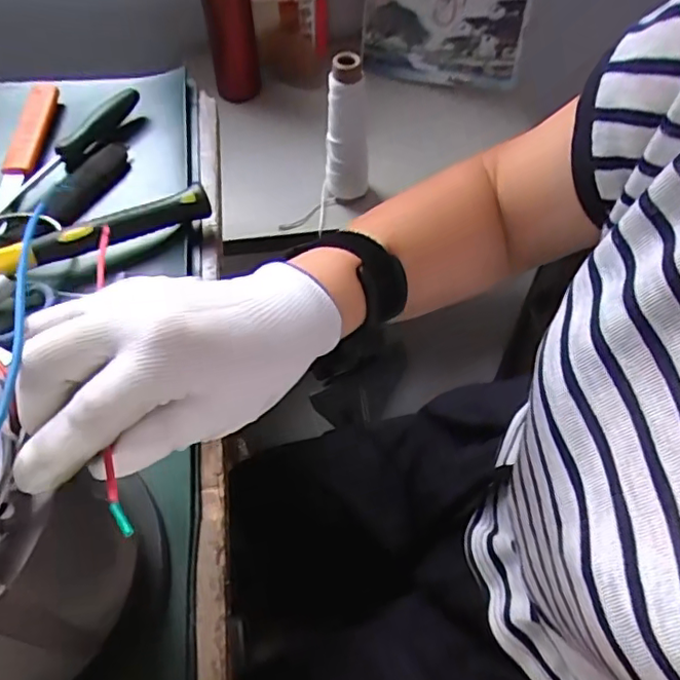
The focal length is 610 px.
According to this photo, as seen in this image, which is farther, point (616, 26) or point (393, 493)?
point (616, 26)

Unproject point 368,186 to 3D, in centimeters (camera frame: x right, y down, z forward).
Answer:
(3.6, -19.7, 78.1)

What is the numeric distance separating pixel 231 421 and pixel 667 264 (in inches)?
7.60

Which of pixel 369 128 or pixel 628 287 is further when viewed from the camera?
pixel 369 128

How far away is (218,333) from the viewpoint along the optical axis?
0.226m

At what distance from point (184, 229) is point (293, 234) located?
10.60 inches

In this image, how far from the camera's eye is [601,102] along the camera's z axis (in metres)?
0.304

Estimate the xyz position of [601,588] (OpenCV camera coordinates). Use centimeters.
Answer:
(11.1, 10.5, 25.9)

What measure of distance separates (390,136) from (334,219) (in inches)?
5.07

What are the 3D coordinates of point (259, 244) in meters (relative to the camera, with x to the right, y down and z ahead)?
(-0.101, -0.118, 0.759)

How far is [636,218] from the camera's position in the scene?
27.7cm

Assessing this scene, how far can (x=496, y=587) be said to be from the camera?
434 millimetres

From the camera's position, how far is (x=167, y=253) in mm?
525

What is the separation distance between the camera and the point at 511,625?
413mm

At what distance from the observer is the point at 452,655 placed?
500 mm

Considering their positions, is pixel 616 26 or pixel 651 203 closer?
pixel 651 203

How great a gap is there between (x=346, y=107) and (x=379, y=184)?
0.140 metres

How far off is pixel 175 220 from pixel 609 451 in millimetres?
379

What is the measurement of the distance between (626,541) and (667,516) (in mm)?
21

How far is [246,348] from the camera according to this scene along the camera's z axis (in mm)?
236

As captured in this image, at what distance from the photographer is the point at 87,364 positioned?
221 mm

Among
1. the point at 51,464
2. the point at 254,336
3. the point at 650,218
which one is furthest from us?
the point at 650,218

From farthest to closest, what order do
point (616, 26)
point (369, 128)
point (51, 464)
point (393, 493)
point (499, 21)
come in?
1. point (616, 26)
2. point (499, 21)
3. point (369, 128)
4. point (393, 493)
5. point (51, 464)
